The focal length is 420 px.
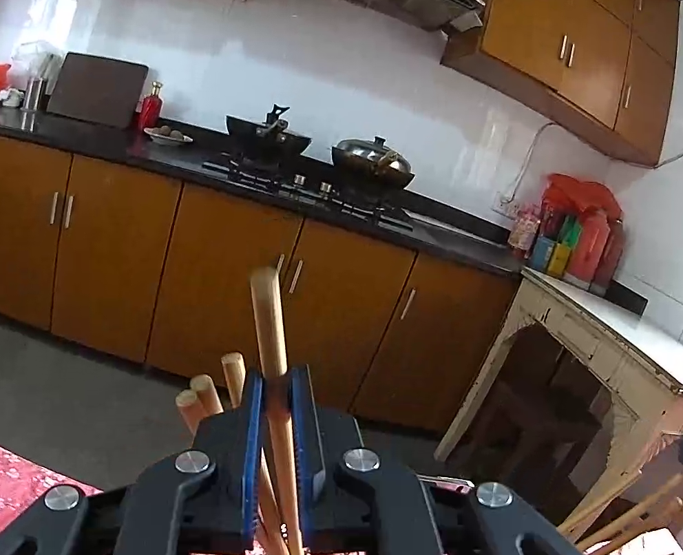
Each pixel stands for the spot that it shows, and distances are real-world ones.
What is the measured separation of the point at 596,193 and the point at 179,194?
1.841 metres

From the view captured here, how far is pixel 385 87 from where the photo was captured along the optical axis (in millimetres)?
1670

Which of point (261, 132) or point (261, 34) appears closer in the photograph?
point (261, 132)

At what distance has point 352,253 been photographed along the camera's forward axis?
50.91 inches

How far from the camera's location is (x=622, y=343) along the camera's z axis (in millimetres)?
845

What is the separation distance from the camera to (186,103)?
61.84 inches

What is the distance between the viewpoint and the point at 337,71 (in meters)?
1.622

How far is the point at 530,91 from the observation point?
1.529 m

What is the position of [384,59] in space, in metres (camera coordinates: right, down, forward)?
(0.208, -0.916, 1.632)

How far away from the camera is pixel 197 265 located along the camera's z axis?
123.7 centimetres

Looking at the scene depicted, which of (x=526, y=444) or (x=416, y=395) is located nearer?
(x=526, y=444)

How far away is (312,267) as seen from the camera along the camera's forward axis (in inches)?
50.82

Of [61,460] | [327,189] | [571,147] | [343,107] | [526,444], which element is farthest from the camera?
[571,147]

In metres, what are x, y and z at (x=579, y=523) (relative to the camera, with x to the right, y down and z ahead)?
(0.586, 0.570, 0.764)

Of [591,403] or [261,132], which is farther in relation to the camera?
[591,403]

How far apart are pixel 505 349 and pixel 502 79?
1.070 m

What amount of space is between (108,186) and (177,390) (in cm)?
73.1

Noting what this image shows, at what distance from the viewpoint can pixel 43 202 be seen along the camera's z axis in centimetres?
108.5

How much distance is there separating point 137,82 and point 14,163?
65.5 cm

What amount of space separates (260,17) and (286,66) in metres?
0.246

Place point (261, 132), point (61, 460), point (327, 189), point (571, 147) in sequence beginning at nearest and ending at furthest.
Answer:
point (61, 460) < point (261, 132) < point (327, 189) < point (571, 147)

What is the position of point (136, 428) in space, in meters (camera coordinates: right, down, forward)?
(-0.603, 0.463, 1.114)

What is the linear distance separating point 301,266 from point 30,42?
1627 millimetres
